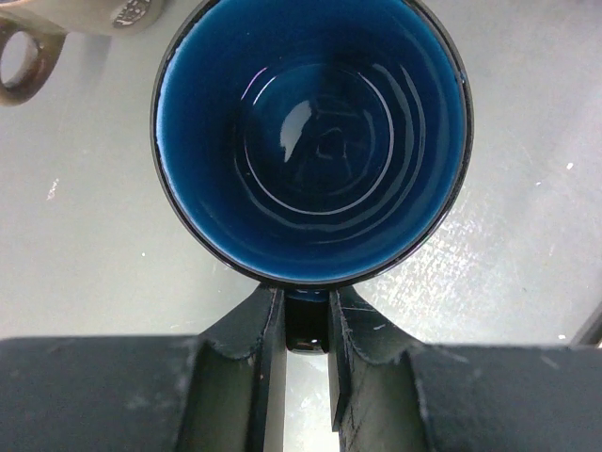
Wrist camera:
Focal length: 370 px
| more distant of the spot at (181,40) / the blue mug at (310,141) | the blue mug at (310,141) |
| sensor-to-spot at (39,218) distance | 0.207 m |
| the spot at (458,286) z distance from camera | 0.218 m |
| depth of the spot at (37,20) | 0.120 m |
